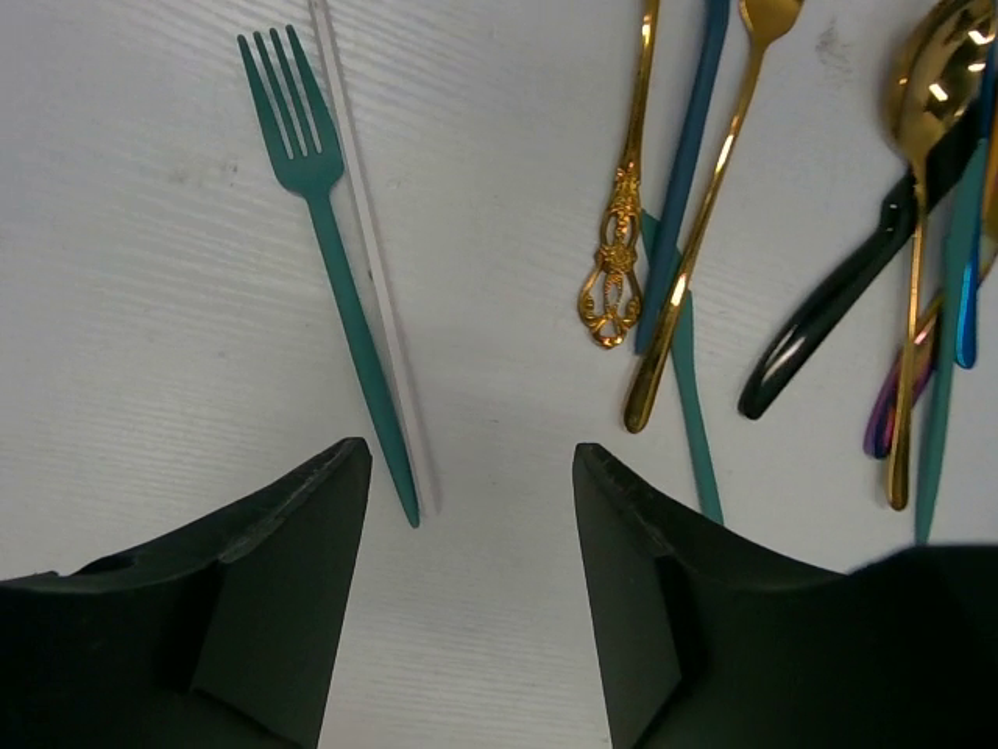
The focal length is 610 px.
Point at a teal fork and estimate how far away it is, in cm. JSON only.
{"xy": [306, 159], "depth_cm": 20.0}
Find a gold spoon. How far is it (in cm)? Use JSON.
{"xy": [767, 22], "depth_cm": 21.7}
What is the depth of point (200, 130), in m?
0.19
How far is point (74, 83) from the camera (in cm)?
18.3
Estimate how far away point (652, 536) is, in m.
0.09
